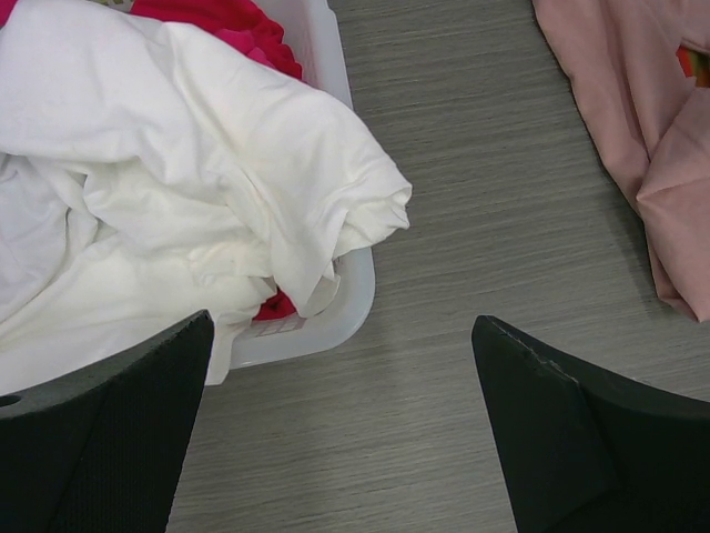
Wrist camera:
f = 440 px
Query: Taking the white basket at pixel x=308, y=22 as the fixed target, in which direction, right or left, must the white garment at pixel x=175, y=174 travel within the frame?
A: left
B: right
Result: B
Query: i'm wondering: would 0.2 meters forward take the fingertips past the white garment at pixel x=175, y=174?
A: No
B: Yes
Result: B
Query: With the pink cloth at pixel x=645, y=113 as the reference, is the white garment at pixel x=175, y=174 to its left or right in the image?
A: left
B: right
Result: A
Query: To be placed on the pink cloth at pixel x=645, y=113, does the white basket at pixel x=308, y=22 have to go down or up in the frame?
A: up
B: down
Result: B
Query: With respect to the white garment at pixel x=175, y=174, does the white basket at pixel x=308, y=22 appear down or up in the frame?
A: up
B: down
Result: A
